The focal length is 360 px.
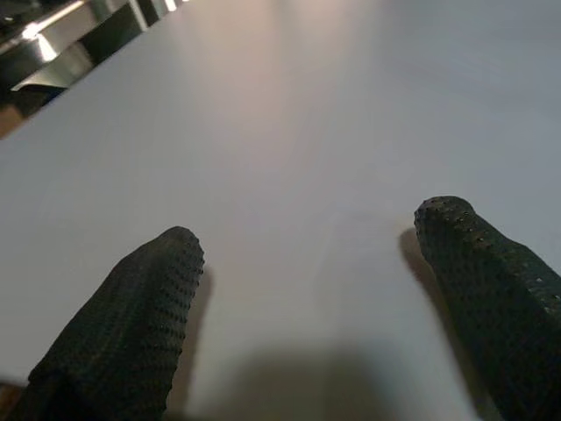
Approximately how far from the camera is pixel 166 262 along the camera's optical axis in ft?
0.254

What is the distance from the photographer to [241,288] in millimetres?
105

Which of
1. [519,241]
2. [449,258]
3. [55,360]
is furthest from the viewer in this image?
[519,241]

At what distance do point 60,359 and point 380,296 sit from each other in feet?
0.251

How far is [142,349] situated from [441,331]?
0.233 ft

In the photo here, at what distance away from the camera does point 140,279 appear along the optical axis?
69 millimetres

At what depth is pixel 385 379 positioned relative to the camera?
0.084m

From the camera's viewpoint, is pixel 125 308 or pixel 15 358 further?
pixel 15 358

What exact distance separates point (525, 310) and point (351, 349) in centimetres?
4.3

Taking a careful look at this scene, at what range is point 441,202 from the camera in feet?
0.295

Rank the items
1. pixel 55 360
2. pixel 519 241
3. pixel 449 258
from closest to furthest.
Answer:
pixel 55 360 < pixel 449 258 < pixel 519 241

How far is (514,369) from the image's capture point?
0.064 m

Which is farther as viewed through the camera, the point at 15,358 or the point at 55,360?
the point at 15,358

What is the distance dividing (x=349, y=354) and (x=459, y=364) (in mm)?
26

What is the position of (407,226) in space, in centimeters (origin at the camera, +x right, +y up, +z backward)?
(4.0, -0.6, -11.3)

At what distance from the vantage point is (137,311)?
0.212 feet

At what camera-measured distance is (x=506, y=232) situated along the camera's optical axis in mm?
105

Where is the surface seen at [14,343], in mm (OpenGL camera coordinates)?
(-78, -39, -103)

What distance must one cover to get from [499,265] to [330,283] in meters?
0.047

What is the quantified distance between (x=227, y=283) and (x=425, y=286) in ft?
0.189

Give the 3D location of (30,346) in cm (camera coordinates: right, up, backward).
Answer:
(-7.3, -4.0, -10.1)

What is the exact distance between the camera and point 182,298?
88 millimetres

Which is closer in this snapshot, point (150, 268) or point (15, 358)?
point (150, 268)
